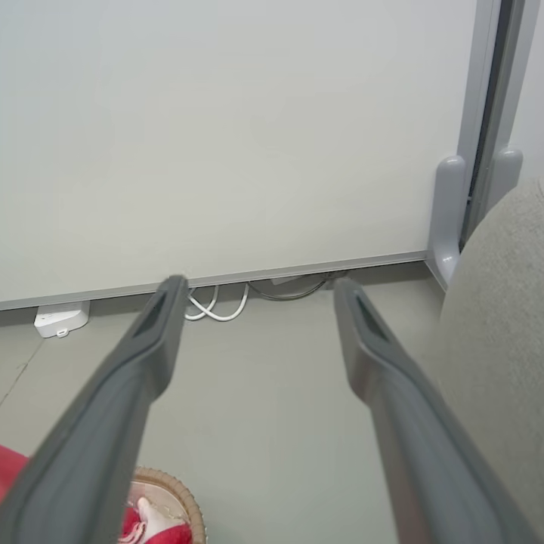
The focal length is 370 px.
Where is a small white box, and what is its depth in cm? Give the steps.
Position in the image: (59, 318)
Edge pixels: (34, 323), (88, 317)
Apparent span = sqrt((88 - 34)^2 + (323 - 317)^2) = 54 px
Physical span: about 9.9 cm
Depth = focal length * physical span / apparent span = 370 * 9.9 / 54 = 67.8 cm
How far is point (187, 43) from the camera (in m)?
0.433
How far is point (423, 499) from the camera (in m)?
0.056
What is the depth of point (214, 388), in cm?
56.3
